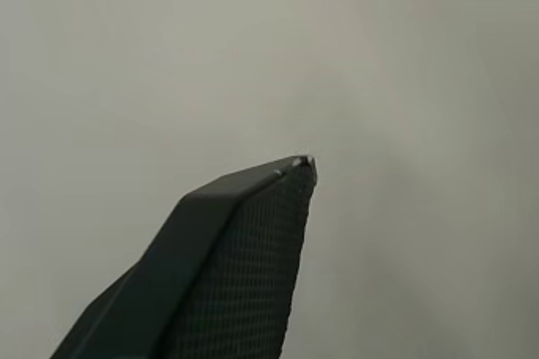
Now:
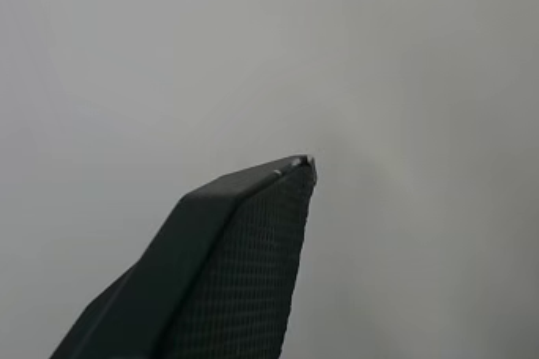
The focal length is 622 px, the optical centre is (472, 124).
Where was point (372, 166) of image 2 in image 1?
out of view
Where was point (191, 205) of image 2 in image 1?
on the gripper
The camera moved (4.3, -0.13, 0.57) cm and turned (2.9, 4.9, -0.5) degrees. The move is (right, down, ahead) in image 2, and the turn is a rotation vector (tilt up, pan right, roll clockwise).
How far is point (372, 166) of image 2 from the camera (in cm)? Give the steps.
Match in image 1: out of view, so can't triangulate
Depth by eye: about 13.8 cm
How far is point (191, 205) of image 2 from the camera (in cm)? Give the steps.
Match in image 1: it moves with the camera, so can't triangulate
Depth by eye: about 7.3 cm
